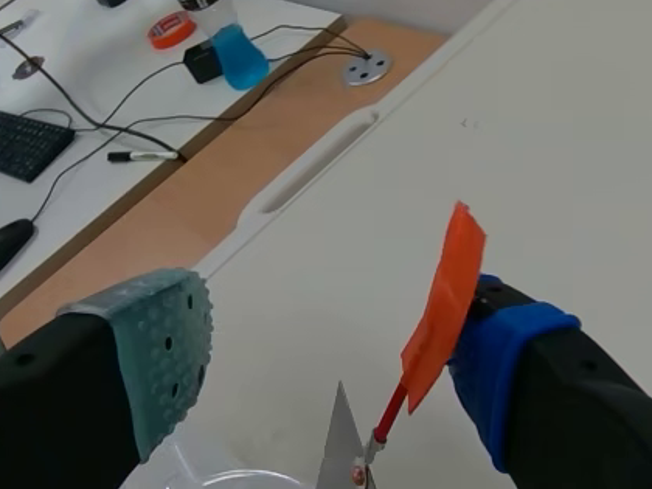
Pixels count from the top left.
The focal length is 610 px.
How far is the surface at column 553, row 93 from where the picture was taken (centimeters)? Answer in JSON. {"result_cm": 36.3}
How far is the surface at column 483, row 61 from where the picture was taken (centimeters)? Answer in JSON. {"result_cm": 40.5}
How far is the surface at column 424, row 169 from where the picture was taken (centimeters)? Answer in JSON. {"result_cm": 36.2}
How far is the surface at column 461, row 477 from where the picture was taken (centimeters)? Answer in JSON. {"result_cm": 24.0}
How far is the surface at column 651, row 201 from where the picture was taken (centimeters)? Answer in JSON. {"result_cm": 29.0}
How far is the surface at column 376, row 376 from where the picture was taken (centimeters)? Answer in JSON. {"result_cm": 28.6}
